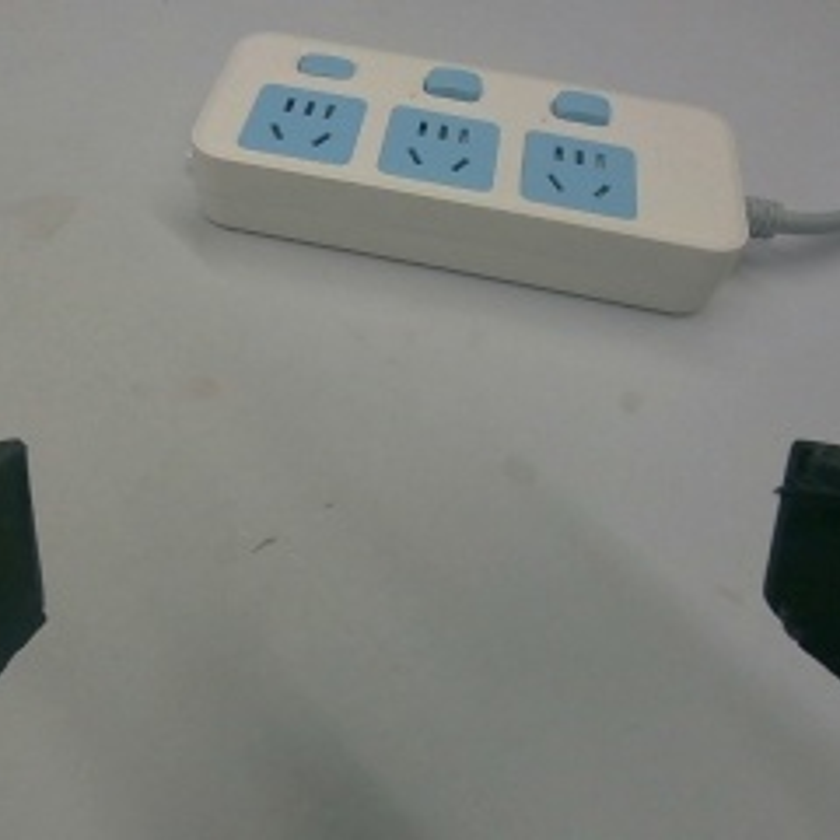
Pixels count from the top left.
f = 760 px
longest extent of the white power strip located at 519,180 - 16 centimetres
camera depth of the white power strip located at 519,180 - 22 centimetres
